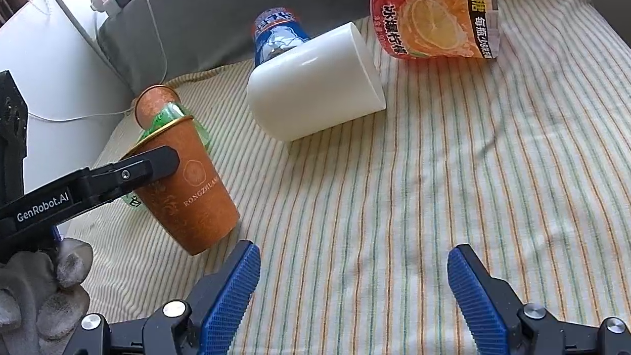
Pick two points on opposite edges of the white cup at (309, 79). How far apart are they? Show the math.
Real span: about 6.6 cm
Endpoints: (295, 47), (330, 126)
Span in the image = sqrt((330 - 295)^2 + (126 - 47)^2) = 86 px
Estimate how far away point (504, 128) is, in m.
0.194
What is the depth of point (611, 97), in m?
0.166
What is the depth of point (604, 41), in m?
0.195
